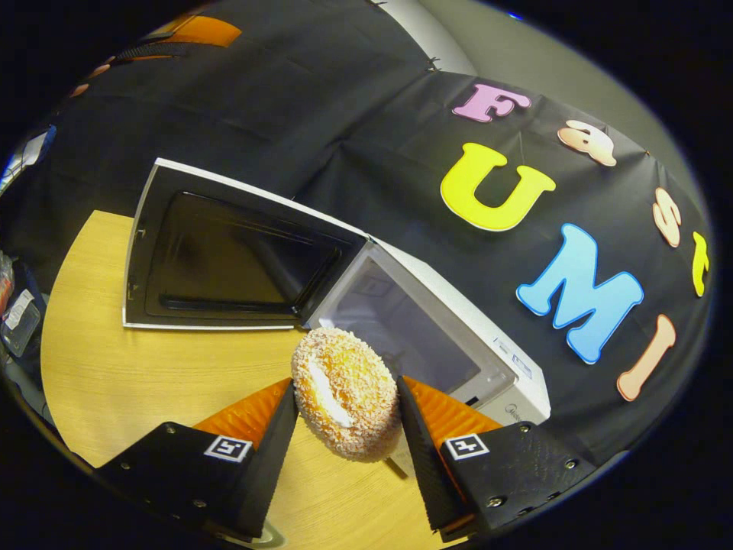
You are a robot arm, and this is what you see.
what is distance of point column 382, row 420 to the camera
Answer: 10.7 centimetres
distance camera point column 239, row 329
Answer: 34.7 centimetres
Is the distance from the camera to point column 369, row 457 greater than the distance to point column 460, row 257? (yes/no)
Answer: No
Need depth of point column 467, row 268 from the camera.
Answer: 66.0 centimetres
